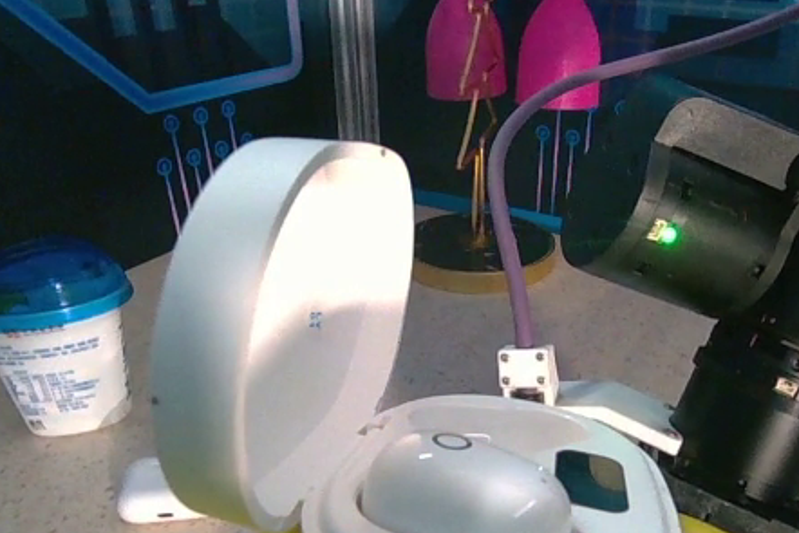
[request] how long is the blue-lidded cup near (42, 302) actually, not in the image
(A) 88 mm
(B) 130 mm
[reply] B
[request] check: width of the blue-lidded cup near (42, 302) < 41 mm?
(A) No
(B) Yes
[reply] A
